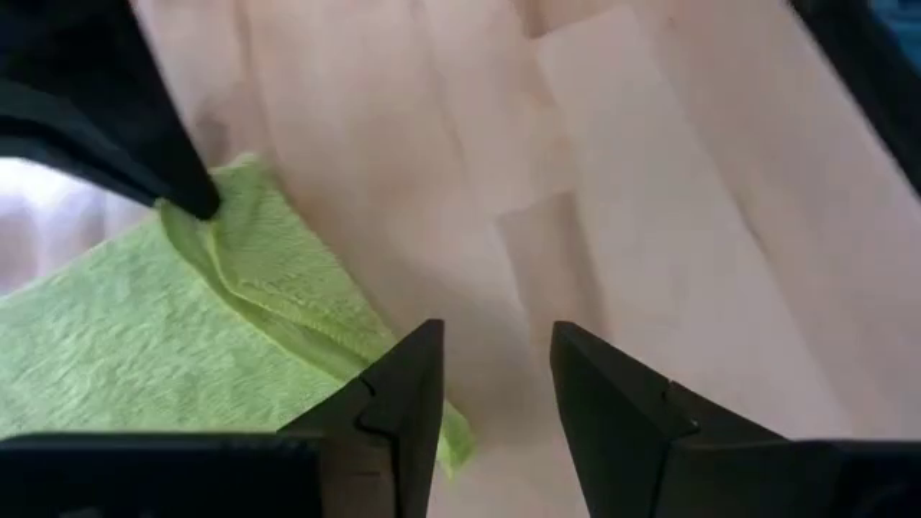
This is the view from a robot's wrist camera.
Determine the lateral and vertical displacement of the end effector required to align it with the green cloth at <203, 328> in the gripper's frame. left 4.7 inches, down 1.4 inches
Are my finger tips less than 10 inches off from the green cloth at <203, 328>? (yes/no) yes
